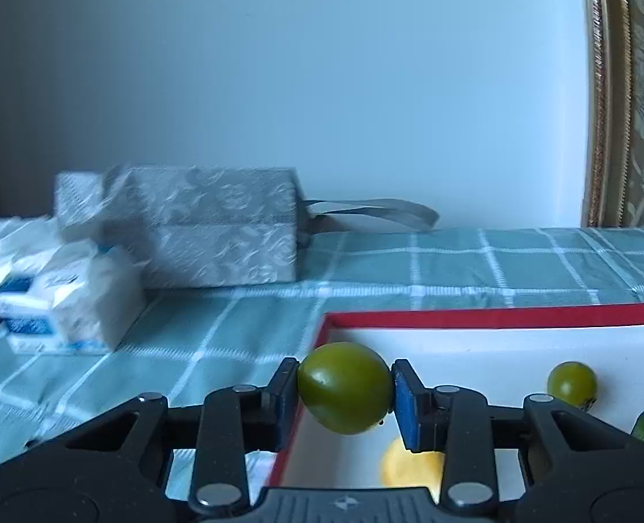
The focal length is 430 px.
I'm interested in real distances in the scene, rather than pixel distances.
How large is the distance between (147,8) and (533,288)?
758 millimetres

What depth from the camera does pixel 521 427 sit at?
8.5 cm

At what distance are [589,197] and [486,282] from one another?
30.7 centimetres

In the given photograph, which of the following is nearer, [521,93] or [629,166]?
[629,166]

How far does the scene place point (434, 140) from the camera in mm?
664

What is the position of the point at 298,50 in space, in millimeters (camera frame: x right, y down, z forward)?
(-42, -343, 639)

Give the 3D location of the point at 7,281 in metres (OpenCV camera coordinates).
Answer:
(-0.304, 0.018, 0.331)

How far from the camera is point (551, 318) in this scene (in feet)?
0.98

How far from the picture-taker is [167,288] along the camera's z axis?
457 mm

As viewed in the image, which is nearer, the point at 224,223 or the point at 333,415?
the point at 333,415

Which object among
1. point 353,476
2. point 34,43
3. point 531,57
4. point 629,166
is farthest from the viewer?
point 34,43

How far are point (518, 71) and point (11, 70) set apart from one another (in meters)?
1.03

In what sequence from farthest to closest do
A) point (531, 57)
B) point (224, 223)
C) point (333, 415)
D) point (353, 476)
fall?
point (531, 57) → point (224, 223) → point (353, 476) → point (333, 415)

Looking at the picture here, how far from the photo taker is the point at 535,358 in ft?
0.95

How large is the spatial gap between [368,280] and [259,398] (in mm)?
338

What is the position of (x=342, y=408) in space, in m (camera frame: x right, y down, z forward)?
(0.006, 0.046, 0.128)

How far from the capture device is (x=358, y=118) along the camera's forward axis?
2.196 ft

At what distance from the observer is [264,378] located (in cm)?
31.1

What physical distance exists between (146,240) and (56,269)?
0.393 feet

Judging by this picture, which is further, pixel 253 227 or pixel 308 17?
pixel 308 17

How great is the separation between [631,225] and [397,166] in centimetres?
41.3

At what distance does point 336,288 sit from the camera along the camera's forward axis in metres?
0.43

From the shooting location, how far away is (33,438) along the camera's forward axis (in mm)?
248
